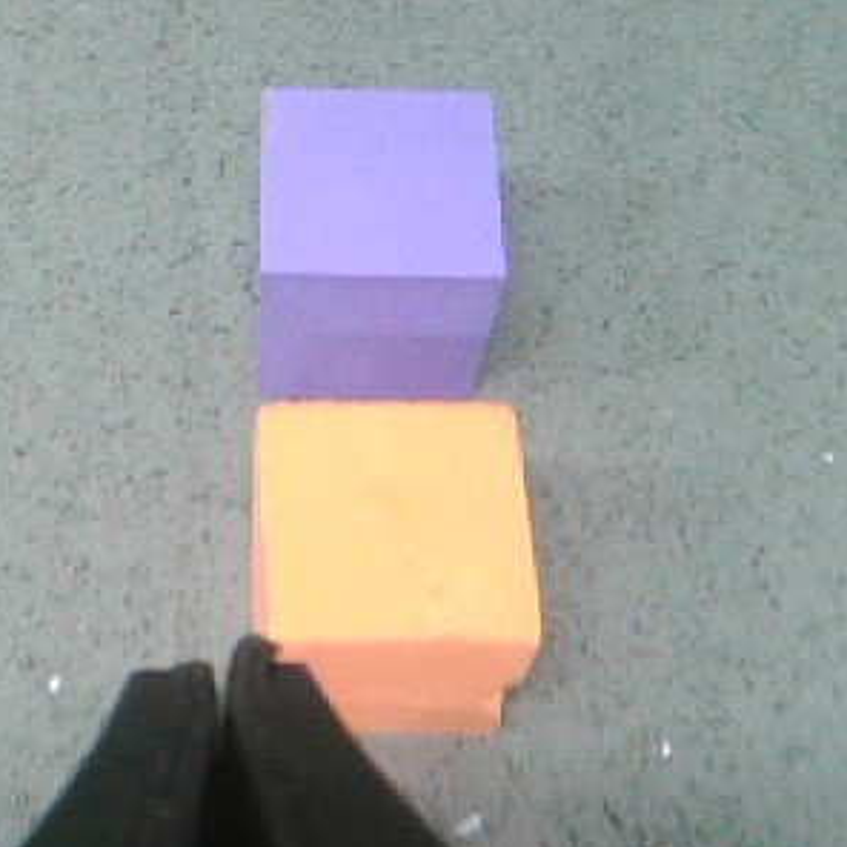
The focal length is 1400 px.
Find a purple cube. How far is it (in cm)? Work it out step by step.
Position in the image: (382, 253)
Edges: (261, 244), (502, 244)
Apparent size = 502 - 261 = 241 px
Actual size ≈ 5.9 cm
Distance from the camera = focal length · actual size / apparent size = 1400 · 5.9 / 241 = 34.3 cm
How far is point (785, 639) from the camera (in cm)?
35.9
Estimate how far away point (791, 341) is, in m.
0.40
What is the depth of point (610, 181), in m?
0.43
